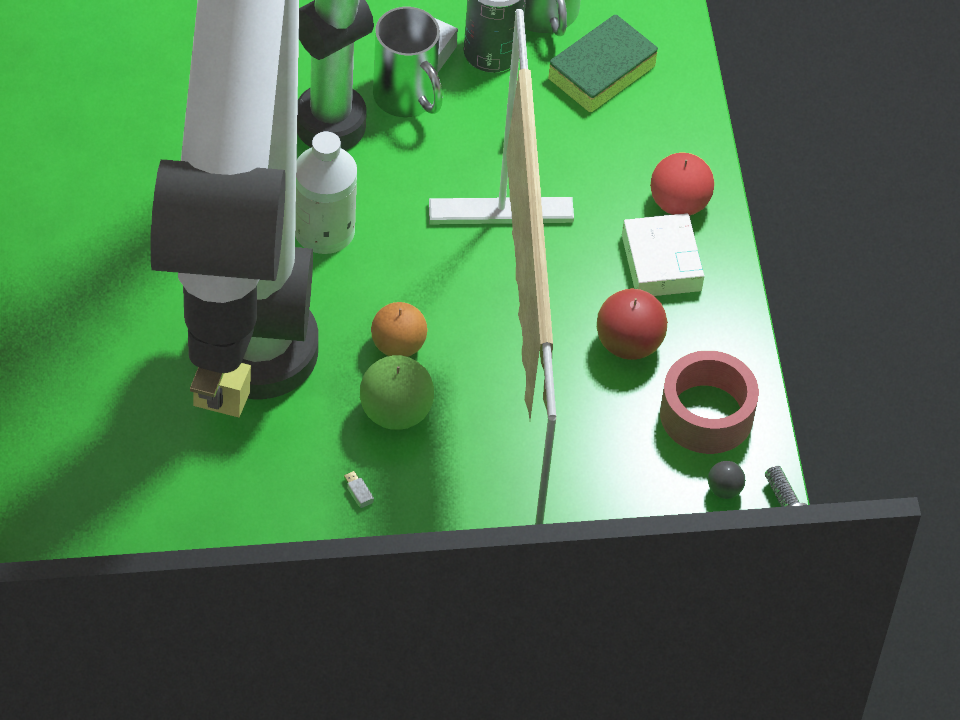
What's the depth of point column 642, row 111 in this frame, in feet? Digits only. 12.6
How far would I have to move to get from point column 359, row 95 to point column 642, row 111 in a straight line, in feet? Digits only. 1.1
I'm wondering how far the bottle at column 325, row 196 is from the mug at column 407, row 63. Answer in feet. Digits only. 0.7
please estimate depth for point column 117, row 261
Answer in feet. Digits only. 12.1
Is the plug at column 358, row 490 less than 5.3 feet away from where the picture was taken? No
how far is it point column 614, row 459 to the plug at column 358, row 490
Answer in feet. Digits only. 0.9
